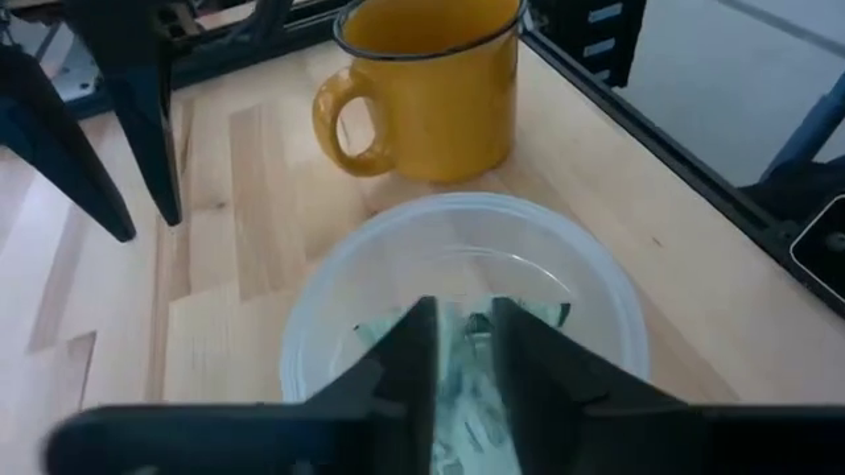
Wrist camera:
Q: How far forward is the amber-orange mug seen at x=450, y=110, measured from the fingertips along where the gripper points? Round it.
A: about 16 centimetres
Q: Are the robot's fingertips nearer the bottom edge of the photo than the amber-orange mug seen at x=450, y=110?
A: yes
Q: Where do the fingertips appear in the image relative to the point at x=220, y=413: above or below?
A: above
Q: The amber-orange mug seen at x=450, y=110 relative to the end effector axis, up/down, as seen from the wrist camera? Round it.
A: 4 centimetres up
